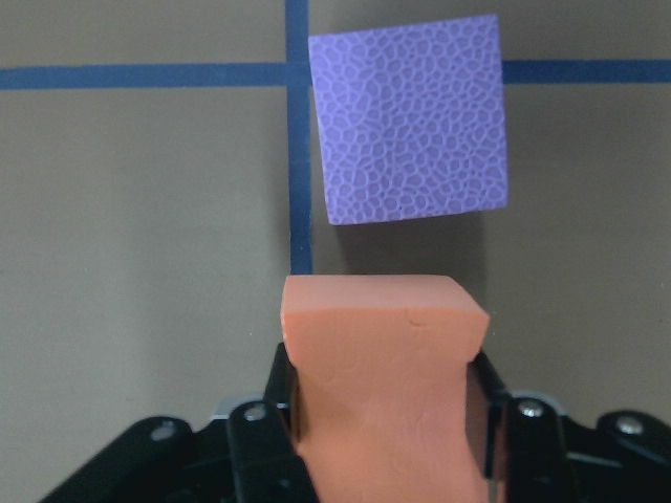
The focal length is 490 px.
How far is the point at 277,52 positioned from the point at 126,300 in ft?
0.429

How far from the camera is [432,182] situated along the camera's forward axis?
156mm

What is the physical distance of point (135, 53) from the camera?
8.18 inches

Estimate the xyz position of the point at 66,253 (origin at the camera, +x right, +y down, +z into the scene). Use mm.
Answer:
(-126, 1, 223)

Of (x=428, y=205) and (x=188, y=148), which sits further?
(x=188, y=148)

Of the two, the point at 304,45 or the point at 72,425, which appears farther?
the point at 72,425

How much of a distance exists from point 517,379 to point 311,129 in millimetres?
152

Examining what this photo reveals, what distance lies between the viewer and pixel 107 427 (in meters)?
0.238

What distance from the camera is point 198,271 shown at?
225mm

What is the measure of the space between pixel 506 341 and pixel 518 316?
0.013 metres

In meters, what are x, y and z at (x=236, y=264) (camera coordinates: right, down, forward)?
(-0.049, 0.007, 0.224)

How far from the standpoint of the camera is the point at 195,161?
0.216m

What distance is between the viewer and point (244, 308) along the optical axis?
228 millimetres

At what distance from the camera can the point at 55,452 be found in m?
0.240

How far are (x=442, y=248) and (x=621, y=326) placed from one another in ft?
0.305

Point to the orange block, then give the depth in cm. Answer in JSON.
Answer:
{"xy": [382, 326], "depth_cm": 14.2}

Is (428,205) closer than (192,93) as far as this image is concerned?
Yes

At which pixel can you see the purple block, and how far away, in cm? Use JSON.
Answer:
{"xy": [408, 116], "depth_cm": 15.3}

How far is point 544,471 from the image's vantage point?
0.083m
